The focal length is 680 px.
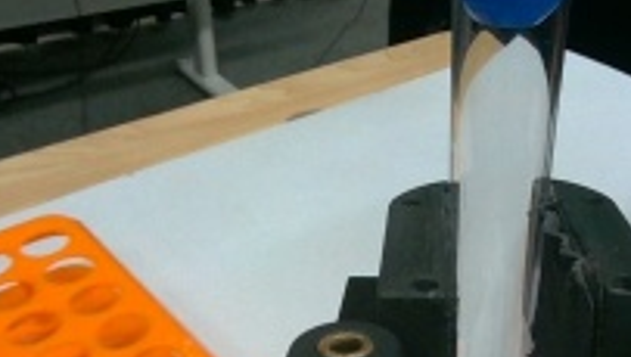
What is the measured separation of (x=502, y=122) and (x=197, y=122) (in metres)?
0.472

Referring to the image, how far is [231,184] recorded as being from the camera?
42.4 centimetres

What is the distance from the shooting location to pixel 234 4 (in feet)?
8.168

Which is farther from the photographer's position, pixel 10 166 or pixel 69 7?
pixel 69 7

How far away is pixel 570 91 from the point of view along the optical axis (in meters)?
0.537

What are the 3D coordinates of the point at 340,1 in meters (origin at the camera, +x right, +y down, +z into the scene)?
(0.105, -0.670, 2.625)

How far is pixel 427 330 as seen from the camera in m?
0.075

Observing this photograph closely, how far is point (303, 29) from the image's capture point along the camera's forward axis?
239.7cm

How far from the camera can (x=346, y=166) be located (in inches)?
17.38

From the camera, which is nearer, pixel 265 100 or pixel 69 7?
pixel 265 100

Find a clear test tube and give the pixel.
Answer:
[502, 234]

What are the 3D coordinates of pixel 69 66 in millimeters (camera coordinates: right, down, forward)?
(-685, -315, 2095)

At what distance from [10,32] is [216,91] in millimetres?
654

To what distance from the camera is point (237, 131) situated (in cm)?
52.0

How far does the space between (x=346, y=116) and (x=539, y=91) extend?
16.90 inches

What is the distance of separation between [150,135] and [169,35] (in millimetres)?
1868

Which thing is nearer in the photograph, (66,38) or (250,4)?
(66,38)

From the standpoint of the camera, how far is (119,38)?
227.7cm
